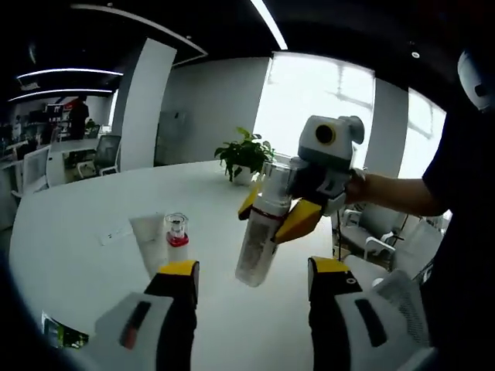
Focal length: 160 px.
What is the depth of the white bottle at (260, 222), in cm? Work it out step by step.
True size ~ 2.5 cm
Opposite edges: (249, 219), (278, 228)
Size in pixels = sqrt((278 - 249)**2 + (228 - 219)**2) = 30 px
Distance = focal length * true size / size in pixels = 160 * 2.5 / 30 = 13.3 cm
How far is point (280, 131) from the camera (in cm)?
240.3
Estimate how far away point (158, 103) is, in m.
2.295
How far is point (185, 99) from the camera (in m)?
2.873
